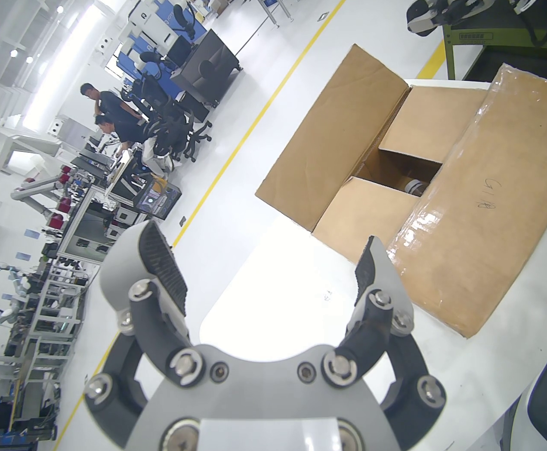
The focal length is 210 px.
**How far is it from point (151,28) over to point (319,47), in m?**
Approximately 2.42 metres

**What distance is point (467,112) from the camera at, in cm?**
Approximately 28 centimetres

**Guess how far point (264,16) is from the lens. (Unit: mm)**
Approximately 3492 millimetres

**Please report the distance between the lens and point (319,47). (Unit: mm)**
Approximately 2056 millimetres

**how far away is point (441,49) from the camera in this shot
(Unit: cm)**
Approximately 119 centimetres

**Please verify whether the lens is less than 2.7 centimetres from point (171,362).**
No

